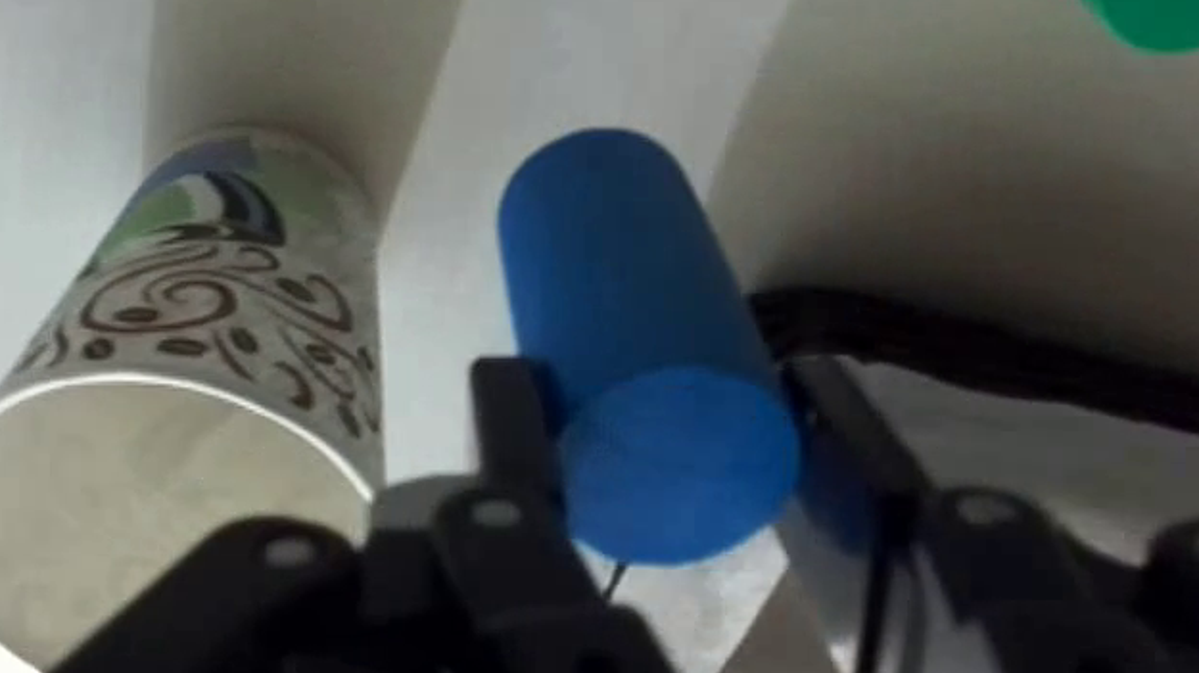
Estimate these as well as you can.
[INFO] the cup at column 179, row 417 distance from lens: 26 centimeters.
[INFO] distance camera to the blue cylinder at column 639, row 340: 16 centimeters.
